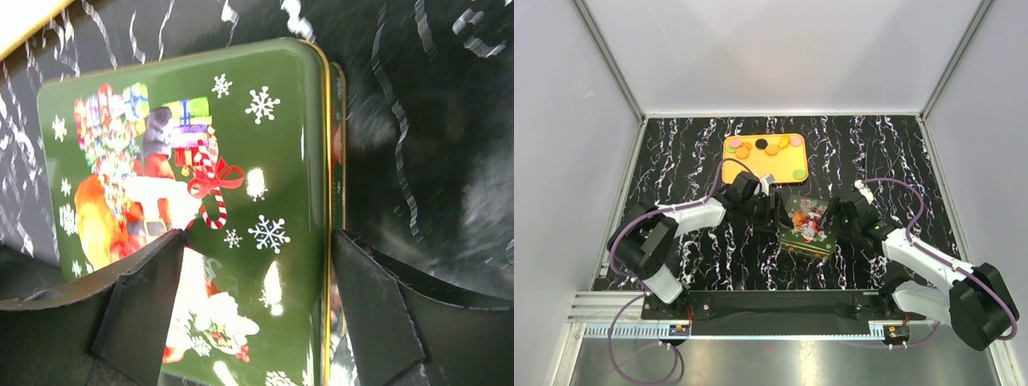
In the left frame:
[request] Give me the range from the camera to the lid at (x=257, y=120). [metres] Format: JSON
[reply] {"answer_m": 0.124}
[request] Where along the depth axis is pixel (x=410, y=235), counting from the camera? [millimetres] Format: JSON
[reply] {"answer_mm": 168}
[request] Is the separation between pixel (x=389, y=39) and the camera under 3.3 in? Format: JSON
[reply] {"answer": false}
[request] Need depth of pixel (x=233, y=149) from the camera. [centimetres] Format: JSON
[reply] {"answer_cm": 13.1}
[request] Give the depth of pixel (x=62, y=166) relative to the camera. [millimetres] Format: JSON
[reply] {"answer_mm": 182}
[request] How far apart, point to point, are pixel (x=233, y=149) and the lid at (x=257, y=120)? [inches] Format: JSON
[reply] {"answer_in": 0.6}
